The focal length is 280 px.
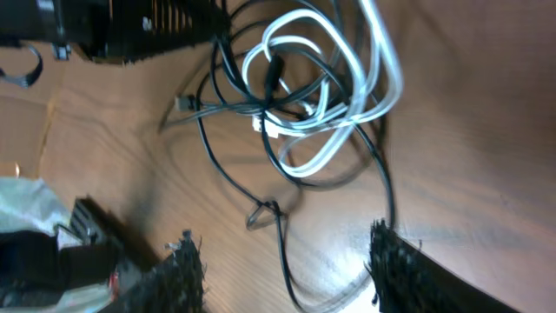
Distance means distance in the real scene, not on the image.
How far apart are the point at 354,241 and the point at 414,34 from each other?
0.176m

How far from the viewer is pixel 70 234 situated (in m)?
0.511

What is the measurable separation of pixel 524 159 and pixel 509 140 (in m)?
0.014

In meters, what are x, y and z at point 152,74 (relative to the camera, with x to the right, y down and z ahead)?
(-0.205, -0.135, 0.468)

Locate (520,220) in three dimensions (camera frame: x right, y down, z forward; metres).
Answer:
(0.154, 0.041, 0.175)

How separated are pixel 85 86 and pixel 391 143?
694 mm

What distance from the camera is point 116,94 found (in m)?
0.542

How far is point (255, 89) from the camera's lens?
0.324 meters

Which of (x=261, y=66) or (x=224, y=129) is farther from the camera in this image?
(x=224, y=129)

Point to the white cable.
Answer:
(357,93)

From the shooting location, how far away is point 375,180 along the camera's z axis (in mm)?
231

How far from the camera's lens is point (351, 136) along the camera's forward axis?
0.812ft

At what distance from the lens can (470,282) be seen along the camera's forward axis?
18.6 cm

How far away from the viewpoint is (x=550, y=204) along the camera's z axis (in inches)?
6.61

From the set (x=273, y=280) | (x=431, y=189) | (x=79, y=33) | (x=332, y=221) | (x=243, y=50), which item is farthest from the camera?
(x=243, y=50)

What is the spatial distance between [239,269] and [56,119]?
0.742 metres

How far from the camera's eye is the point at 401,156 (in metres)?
0.221

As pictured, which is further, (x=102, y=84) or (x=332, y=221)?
(x=102, y=84)
